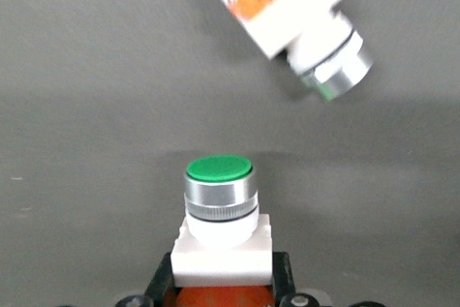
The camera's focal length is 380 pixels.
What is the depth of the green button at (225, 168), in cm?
15.4
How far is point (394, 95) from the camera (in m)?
0.17
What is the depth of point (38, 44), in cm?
17.0
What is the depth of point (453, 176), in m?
0.18
